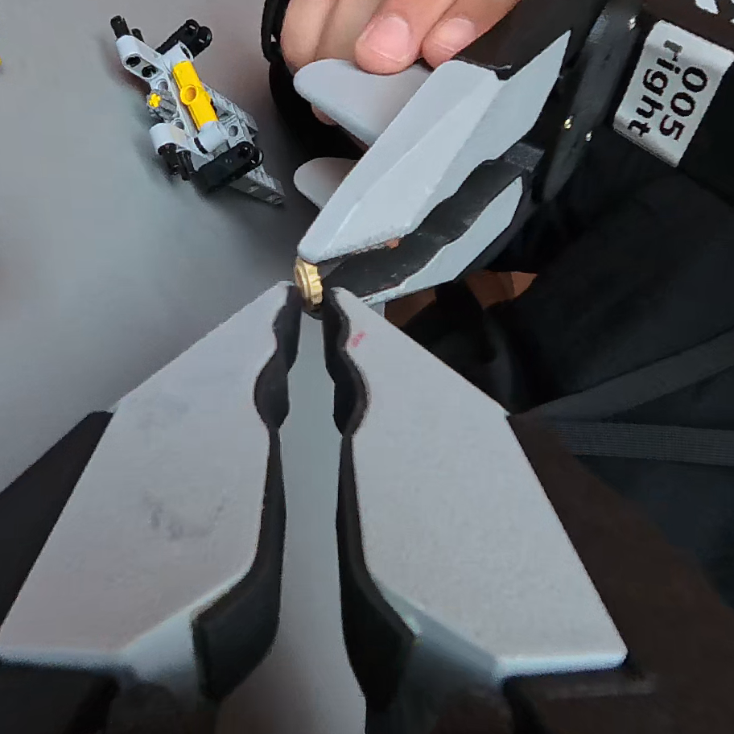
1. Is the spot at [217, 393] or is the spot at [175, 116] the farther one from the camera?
spot at [175, 116]
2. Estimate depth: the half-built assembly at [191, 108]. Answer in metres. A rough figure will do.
0.21
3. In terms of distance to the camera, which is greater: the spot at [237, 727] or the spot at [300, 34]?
spot at [300, 34]
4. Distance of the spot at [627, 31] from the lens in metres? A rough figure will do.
0.22
